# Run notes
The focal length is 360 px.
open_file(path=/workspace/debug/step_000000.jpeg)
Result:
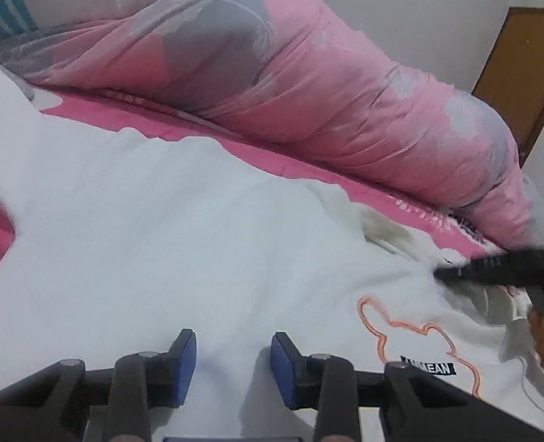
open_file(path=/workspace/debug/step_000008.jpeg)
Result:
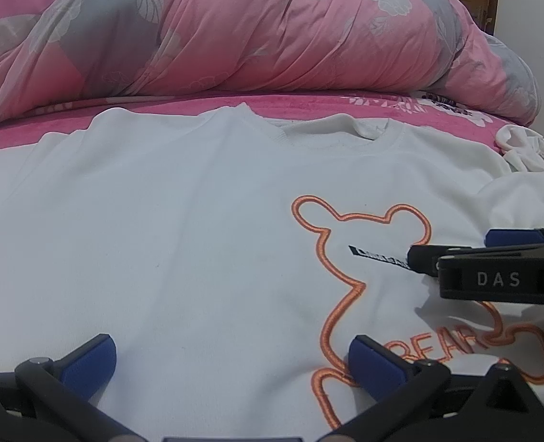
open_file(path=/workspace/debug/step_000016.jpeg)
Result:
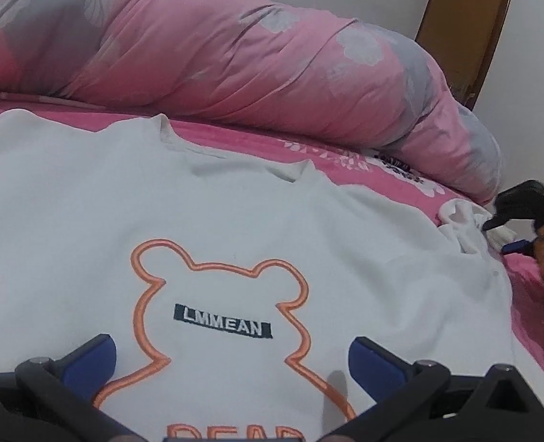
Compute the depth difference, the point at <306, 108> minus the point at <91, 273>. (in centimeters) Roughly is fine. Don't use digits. thirty-six centimetres
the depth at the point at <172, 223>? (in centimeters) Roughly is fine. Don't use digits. twenty-three centimetres
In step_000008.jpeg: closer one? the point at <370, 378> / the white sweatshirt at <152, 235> the point at <370, 378>
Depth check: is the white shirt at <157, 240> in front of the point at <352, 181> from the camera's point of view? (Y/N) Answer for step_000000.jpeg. Y
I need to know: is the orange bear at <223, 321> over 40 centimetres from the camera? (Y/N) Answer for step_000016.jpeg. N
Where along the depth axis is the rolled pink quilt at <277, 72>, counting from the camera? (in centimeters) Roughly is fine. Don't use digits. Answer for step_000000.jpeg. forty-two centimetres
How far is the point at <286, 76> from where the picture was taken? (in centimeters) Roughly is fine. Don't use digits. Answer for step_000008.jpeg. forty-nine centimetres
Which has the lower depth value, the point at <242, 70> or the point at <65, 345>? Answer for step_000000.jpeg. the point at <65, 345>
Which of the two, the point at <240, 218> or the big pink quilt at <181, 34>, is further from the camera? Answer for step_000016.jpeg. the big pink quilt at <181, 34>
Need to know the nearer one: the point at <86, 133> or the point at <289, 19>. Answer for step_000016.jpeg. the point at <86, 133>
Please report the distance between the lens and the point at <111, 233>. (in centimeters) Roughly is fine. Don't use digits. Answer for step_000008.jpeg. nineteen centimetres
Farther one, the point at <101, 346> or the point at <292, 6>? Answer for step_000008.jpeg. the point at <292, 6>
